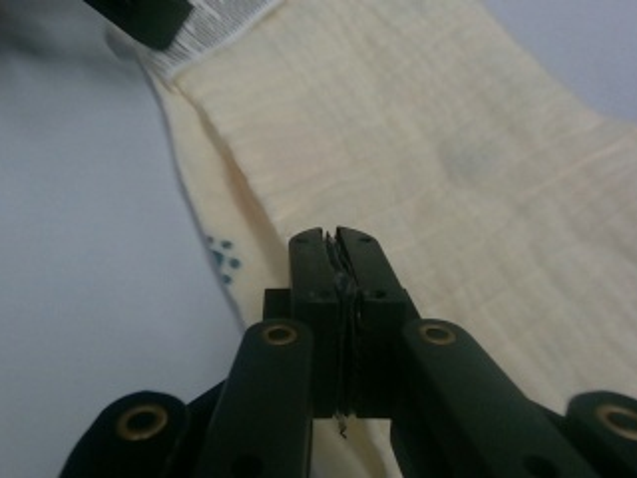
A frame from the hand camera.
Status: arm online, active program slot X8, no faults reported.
quick check: the surface at <413, 319> or the surface at <548, 393> closer to cam?

surface at <413, 319>

How much distance separates the camera from the surface at <40, 307>? Use mm. Number only.

131

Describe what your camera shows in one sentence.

A black gripper with its jaws closed is over a cream-coloured cloth with a small patch of blue dots, lying on a pale surface, with a printed white label and part of a dark object near the top.

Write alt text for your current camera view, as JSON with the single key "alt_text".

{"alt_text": "Black robot gripper above a cream cloth on a pale surface"}

Depth to the cloth at <468, 170>, please. Use mm. Number only.

163

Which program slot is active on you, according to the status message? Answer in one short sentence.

The active program slot is X8.

I need to know which is nearer the camera, the surface at <34, 62> or the surface at <200, 409>.

surface at <200, 409>

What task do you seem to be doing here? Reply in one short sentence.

I seem to be handling or folding a piece of fabric on a flat surface.

